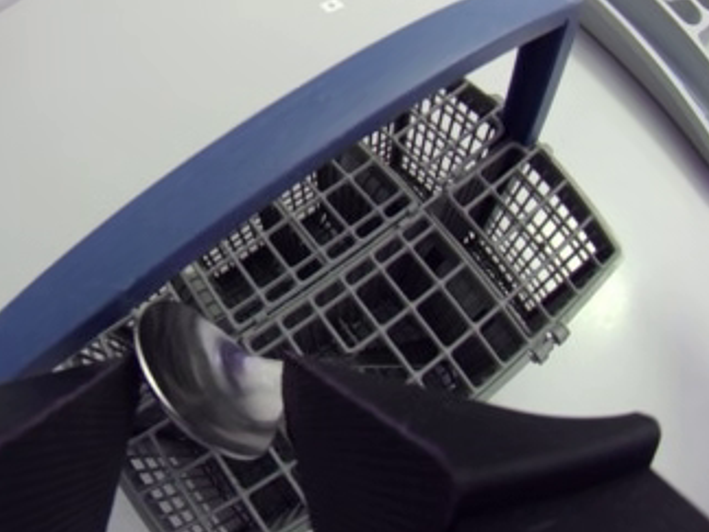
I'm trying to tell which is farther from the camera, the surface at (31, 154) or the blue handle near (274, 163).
The surface at (31, 154).
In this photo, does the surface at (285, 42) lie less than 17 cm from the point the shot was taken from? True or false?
False.
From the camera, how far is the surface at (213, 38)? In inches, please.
15.5 in.
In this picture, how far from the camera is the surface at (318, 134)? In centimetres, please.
9.7 cm.
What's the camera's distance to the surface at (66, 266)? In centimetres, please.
8.9 cm.
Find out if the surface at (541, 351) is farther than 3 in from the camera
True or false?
True.
